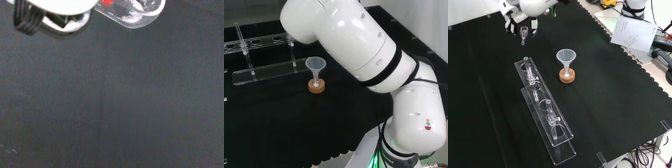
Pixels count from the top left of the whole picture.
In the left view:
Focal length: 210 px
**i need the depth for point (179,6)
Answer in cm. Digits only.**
46.7

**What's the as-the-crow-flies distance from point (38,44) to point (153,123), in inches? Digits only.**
8.0

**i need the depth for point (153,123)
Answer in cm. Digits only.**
31.8

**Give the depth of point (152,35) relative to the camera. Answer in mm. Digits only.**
399

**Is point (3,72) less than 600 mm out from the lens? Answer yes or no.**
Yes.

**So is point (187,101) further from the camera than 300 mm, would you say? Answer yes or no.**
Yes.

